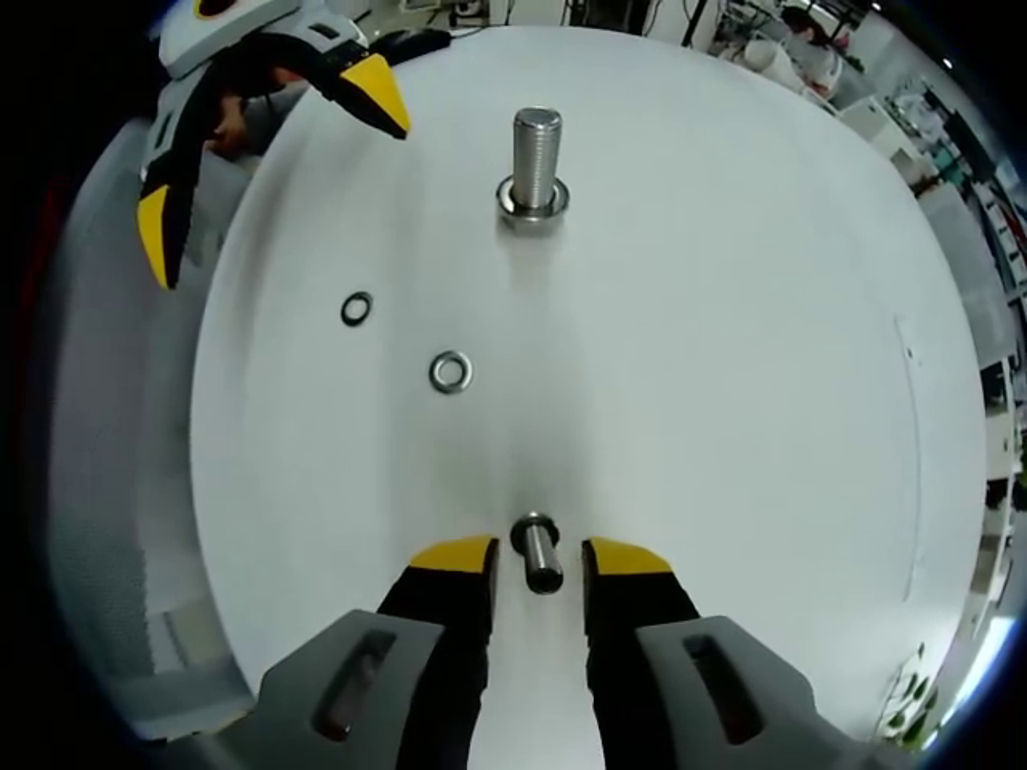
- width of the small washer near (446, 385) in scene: 0.7 in.
